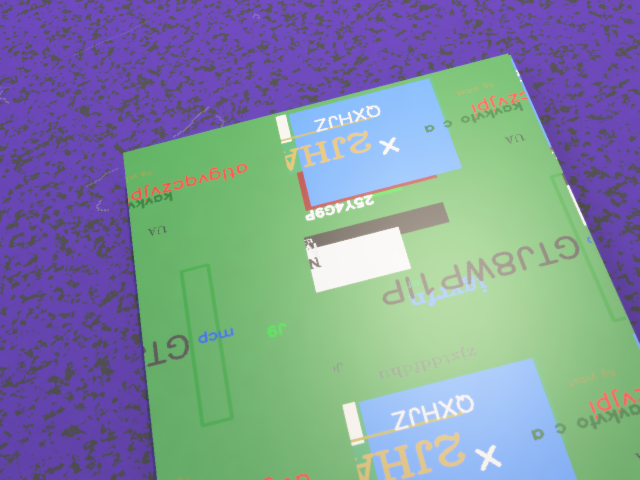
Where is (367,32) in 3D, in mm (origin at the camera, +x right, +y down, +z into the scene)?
(20, -88, 498)

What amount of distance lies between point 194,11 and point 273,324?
0.190 meters

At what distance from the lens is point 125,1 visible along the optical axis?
540 millimetres

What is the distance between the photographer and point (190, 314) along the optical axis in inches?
15.88

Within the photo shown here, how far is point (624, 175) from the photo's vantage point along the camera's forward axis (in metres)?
0.425

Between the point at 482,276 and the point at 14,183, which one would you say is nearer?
the point at 482,276

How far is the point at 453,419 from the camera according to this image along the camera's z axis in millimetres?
360

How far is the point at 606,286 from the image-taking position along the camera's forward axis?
38.1cm

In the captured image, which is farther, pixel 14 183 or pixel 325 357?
pixel 14 183

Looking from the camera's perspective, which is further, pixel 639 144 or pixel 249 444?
pixel 639 144

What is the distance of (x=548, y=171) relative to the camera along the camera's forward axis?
1.365ft

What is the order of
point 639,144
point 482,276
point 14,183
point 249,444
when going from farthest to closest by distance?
point 14,183
point 639,144
point 482,276
point 249,444

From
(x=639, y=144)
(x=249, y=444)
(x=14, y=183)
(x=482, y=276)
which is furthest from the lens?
(x=14, y=183)

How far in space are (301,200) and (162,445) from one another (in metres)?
0.106

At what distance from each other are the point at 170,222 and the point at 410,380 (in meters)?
0.115

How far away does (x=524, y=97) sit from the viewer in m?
0.441

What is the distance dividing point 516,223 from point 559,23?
117 mm

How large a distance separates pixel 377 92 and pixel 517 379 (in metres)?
0.141

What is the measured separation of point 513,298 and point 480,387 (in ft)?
0.116

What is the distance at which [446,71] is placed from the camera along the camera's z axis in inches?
17.99

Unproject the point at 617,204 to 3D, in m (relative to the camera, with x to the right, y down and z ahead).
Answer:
(0.105, -0.013, 0.417)

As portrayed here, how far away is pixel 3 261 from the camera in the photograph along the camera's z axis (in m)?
0.451

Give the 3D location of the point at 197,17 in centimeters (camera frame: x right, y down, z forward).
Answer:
(-5.4, -9.9, 52.4)
